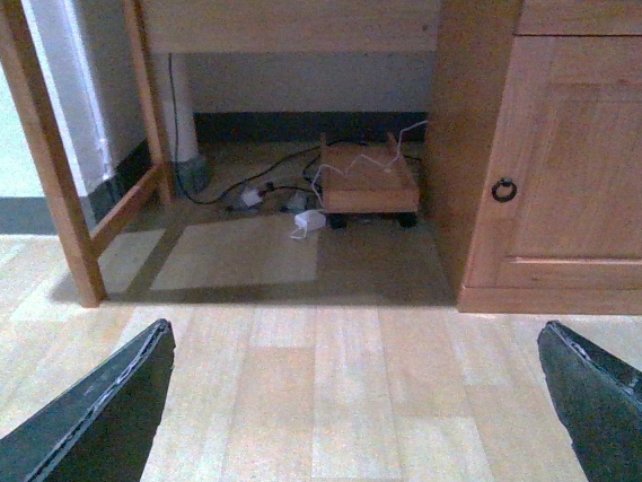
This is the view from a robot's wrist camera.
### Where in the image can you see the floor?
(293, 388)

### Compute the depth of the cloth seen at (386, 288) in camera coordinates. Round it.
I can't find the cloth in this picture.

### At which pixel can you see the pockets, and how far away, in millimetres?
I can't find the pockets in this picture.

